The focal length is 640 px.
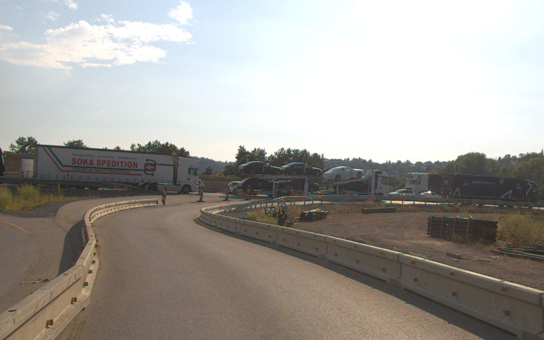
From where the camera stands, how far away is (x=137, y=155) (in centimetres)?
6759

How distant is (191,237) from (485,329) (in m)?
14.0

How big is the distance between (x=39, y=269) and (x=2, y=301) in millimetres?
3528

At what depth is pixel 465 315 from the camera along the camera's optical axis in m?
7.70

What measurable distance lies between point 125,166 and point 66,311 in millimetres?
61131

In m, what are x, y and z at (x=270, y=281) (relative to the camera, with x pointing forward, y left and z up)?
(10.69, 0.03, -1.77)

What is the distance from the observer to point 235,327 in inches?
280

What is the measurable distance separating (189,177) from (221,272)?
58930 millimetres

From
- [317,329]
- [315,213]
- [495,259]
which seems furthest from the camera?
[315,213]

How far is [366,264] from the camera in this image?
11770mm

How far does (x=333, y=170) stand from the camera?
259ft

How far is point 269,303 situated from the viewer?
28.1 feet

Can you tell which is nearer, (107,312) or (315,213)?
(107,312)

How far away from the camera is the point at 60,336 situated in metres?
6.58

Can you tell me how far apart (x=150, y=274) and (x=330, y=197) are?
6852 cm

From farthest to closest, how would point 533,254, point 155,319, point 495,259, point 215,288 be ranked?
1. point 533,254
2. point 495,259
3. point 215,288
4. point 155,319

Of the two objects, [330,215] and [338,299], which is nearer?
[338,299]

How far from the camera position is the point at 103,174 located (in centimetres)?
6619

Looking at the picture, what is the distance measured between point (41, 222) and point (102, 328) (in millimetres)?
19452

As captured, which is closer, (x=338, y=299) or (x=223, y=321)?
(x=223, y=321)

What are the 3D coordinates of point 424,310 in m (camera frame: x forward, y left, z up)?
(8.08, -1.95, -1.71)

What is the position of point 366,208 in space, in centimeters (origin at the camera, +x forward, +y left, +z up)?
(6857, -1013, -391)

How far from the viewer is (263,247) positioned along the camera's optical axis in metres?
16.8
